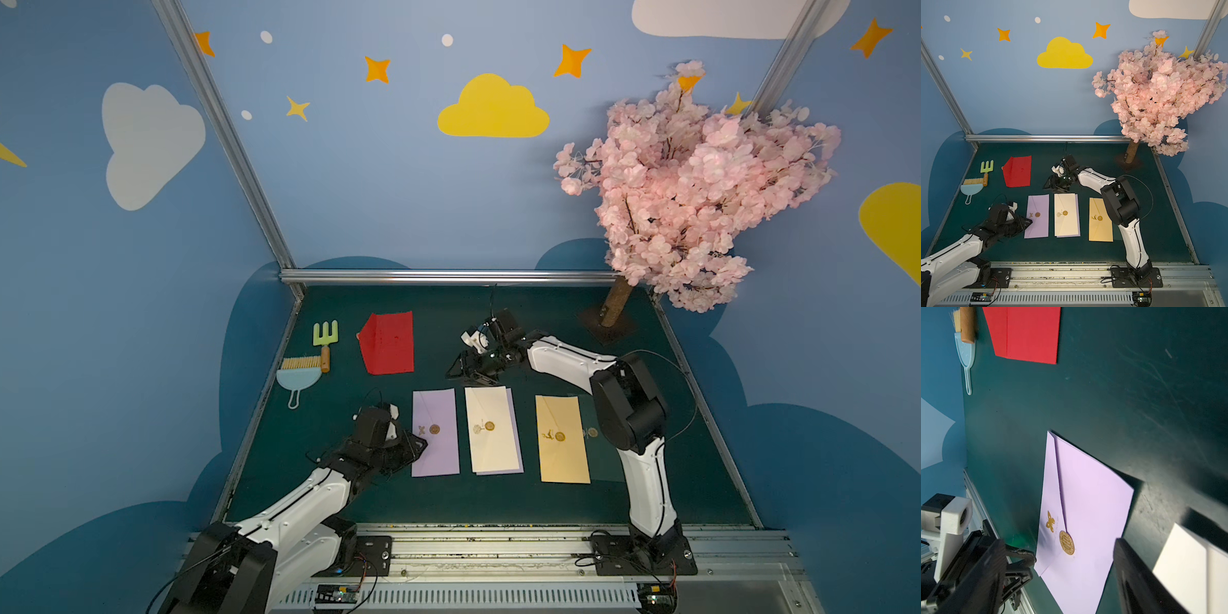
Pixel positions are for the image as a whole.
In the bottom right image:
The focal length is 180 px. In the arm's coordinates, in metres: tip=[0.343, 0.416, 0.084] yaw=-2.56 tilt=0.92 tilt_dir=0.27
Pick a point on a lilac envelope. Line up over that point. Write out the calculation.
Lilac envelope: at (1091, 506)
Spot straight below the gripper: (1128, 507)
Offset right in the picture ≈ -0.036 m
Offset up in the picture ≈ -0.015 m
Picture right, in the arm's axes = (cos(yaw), sin(yaw)) = (cos(-2.56), sin(-2.56)) = (-0.836, -0.549)
Picture up, in the arm's axes = (-sin(yaw), cos(yaw)) = (0.549, -0.836)
Move = offset right * picture right + offset up * picture up = -0.036 * (-0.836, -0.549) + (-0.015) * (0.549, -0.836) = (0.022, 0.032) m
Goal = tip + move = (0.343, 0.416) + (0.022, 0.032) = (0.365, 0.448) m
Length of the move = sqrt(0.022^2 + 0.032^2) = 0.039 m
Lined up to begin with (within 0.02 m)? 0.039 >= 0.02, so no
